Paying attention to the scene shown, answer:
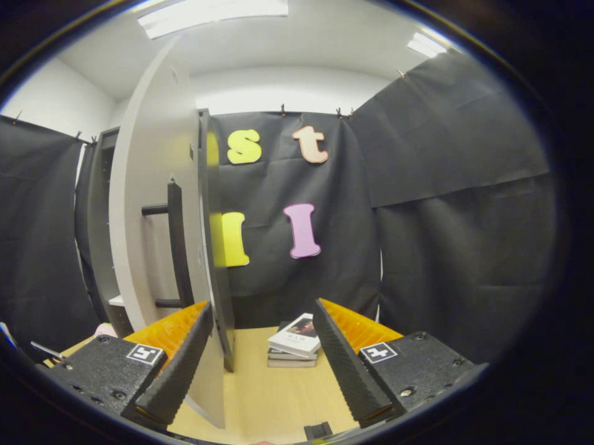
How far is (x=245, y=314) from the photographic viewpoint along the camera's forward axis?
2.965 ft

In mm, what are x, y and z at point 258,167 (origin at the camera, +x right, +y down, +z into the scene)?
(-192, -329, 995)

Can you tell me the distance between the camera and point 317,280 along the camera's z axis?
0.981m

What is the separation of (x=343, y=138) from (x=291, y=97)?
478mm

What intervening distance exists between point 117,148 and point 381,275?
117.2 cm

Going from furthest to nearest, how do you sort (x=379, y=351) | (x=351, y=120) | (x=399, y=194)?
(x=351, y=120) > (x=399, y=194) > (x=379, y=351)

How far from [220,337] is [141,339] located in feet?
1.659

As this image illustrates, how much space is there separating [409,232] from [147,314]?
0.943m

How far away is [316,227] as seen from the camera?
98.8 centimetres

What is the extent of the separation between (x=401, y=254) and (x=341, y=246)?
0.316m

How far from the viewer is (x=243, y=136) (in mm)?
997

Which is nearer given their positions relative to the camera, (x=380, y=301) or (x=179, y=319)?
(x=179, y=319)

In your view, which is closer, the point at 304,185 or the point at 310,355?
the point at 310,355

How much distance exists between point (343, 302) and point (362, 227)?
0.474 metres

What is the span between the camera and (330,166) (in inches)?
40.09

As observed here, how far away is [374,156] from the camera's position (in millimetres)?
931

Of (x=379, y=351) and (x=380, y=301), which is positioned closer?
(x=379, y=351)

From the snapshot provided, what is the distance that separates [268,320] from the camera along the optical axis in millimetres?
932

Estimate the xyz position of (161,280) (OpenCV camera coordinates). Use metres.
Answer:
(-0.133, 0.067, 0.157)

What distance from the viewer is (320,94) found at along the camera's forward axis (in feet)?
3.601

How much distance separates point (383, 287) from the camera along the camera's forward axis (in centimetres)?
97.2

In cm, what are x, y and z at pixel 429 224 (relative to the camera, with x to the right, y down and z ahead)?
(56.0, 0.3, 69.9)

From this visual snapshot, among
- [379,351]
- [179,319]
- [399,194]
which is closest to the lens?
[379,351]
